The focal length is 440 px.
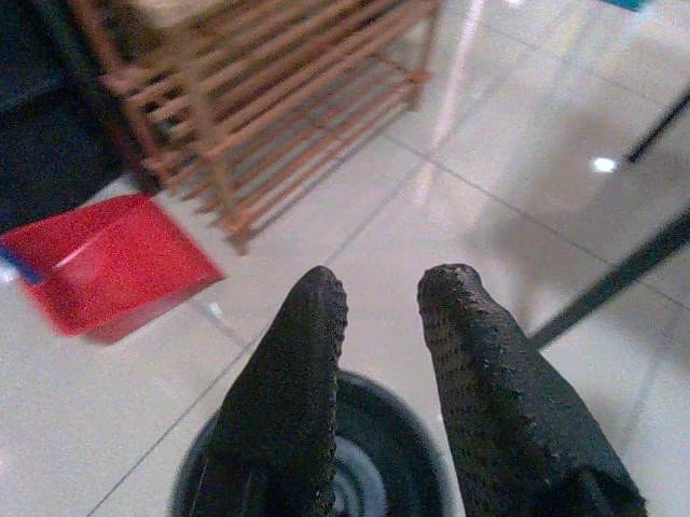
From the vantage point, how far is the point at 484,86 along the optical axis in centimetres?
103.0

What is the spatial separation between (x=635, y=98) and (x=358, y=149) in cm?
67.2

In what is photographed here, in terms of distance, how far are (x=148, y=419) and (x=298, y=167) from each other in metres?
0.481

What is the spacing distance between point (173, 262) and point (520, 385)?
781 millimetres

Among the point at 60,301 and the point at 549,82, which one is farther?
the point at 549,82

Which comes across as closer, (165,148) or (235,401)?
(235,401)

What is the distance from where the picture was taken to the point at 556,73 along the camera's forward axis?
1.058 m

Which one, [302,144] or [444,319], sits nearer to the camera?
[444,319]

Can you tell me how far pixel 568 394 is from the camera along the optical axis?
0.060 m

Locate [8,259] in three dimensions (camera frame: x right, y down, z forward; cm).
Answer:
(-48.4, 0.2, 62.1)

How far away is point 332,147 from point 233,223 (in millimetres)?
312

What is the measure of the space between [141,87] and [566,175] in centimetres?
80.6

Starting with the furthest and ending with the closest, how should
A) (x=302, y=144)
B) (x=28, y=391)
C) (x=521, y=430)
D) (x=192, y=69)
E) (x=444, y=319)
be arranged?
(x=302, y=144)
(x=28, y=391)
(x=192, y=69)
(x=444, y=319)
(x=521, y=430)

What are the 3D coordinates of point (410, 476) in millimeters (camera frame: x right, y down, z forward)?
(68, 242, 483)

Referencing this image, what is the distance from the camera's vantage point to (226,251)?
0.798m

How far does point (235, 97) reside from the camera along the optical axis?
0.619 m

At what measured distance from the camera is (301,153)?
0.878 m

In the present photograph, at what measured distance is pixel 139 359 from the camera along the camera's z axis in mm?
694

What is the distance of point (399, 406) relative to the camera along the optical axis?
1.502 feet

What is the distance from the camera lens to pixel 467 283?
8.7cm

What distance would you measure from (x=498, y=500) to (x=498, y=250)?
2.651 ft

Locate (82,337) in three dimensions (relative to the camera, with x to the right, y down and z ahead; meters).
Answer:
(-0.432, 0.130, 0.710)

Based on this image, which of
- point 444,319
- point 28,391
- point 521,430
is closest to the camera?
point 521,430
